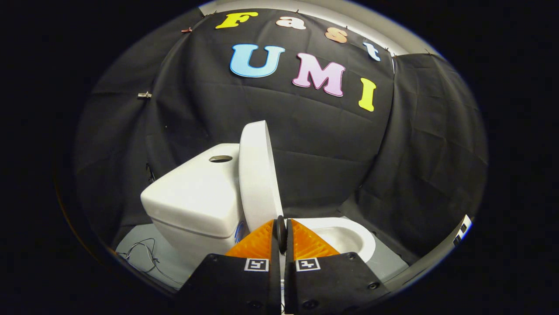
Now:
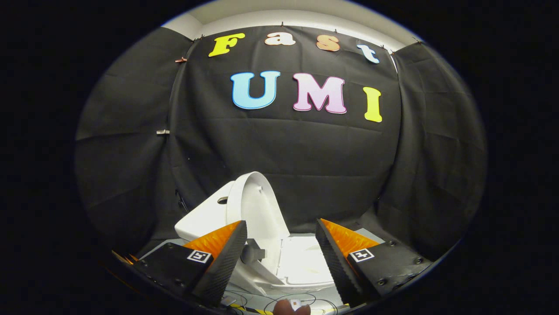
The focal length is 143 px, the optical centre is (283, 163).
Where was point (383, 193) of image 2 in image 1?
[365, 181]
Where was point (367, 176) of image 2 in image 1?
[352, 161]
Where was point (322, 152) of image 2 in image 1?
[314, 131]
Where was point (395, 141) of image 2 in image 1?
[382, 133]
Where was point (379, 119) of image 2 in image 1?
[371, 108]
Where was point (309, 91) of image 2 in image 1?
[311, 70]
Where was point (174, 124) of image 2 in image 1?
[159, 87]
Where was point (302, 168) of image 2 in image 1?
[291, 145]
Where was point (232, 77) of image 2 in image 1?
[235, 46]
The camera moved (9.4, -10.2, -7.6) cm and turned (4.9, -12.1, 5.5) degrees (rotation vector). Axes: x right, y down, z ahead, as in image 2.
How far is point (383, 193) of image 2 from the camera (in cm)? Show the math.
Match in image 1: (365, 181)
Lens distortion: too large to triangulate
Depth by eye ≈ 98.6 cm
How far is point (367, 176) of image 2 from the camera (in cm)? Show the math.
Match in image 1: (352, 161)
Lens distortion: too large to triangulate
Depth by eye ≈ 92.7 cm
